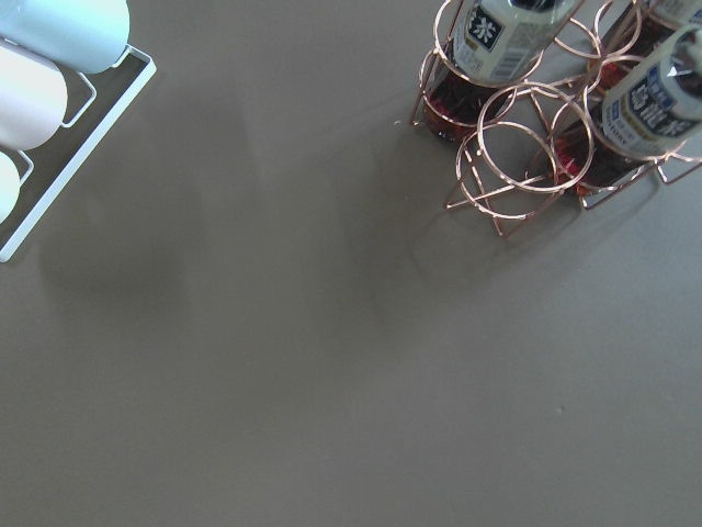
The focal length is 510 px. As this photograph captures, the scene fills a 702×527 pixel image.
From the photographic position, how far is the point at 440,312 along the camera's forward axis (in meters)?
0.448

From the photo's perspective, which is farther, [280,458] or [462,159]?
[462,159]

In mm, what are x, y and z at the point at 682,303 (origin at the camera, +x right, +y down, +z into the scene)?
(305, 34, 468)

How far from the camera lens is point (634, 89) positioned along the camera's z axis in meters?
0.350

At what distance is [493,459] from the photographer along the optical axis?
0.419 meters

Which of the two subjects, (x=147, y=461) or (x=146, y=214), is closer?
(x=147, y=461)

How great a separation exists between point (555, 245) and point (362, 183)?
0.616 feet

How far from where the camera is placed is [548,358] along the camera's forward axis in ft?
1.459

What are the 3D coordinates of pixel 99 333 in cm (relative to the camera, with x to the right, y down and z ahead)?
(-20.9, 5.5, 42.3)

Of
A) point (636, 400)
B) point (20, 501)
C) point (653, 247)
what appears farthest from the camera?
point (653, 247)

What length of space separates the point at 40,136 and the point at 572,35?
0.510 meters

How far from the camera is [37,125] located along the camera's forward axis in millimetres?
367

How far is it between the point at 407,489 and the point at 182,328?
0.742 ft

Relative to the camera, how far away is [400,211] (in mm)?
470

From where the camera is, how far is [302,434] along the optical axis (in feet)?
1.357

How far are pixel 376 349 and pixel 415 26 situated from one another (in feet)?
1.092

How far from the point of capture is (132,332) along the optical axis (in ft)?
1.394

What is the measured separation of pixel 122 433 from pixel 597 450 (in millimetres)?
389

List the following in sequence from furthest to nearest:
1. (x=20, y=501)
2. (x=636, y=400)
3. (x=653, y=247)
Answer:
(x=653, y=247), (x=636, y=400), (x=20, y=501)

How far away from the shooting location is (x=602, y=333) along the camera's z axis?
0.455 meters

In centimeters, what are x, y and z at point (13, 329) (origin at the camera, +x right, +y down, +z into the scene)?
(-27.8, 5.2, 41.9)

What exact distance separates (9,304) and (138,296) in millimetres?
105

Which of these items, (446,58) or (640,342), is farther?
(640,342)
